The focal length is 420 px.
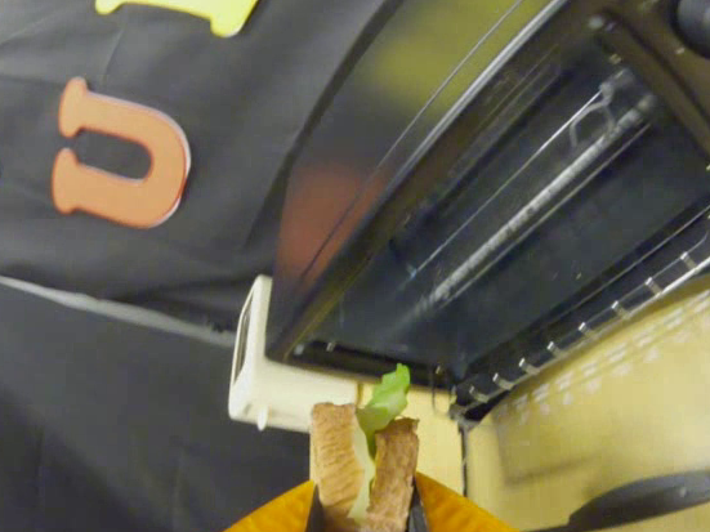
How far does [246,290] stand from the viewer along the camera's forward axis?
33.09 inches

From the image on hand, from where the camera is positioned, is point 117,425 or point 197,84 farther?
point 117,425

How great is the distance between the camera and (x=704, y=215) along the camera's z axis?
0.552 ft

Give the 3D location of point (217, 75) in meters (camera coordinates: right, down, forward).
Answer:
(-0.200, -0.330, 0.541)

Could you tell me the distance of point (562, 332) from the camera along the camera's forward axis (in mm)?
237

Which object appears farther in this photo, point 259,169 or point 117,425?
point 117,425

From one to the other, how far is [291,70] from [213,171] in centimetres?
23.3

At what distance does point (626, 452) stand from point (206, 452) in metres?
0.924

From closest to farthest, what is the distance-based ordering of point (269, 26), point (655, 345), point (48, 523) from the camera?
point (655, 345), point (269, 26), point (48, 523)

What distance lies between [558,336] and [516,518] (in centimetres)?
17.1

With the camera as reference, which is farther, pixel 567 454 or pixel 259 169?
pixel 259 169

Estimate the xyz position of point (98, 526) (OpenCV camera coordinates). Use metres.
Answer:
(-0.638, 0.681, 0.685)

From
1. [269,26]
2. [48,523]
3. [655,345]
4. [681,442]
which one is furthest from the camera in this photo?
[48,523]

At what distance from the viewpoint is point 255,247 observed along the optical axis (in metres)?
0.765

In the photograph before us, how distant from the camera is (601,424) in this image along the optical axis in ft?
0.744

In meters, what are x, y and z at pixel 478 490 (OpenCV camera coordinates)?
(0.107, 0.216, 0.301)

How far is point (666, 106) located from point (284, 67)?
20.76 inches

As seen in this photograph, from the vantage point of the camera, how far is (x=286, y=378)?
1.527 ft

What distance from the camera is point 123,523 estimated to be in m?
0.711

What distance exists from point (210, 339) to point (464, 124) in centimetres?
94.4

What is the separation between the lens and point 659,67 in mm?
101

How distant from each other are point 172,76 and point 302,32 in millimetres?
210

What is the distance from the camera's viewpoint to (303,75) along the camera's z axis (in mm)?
539
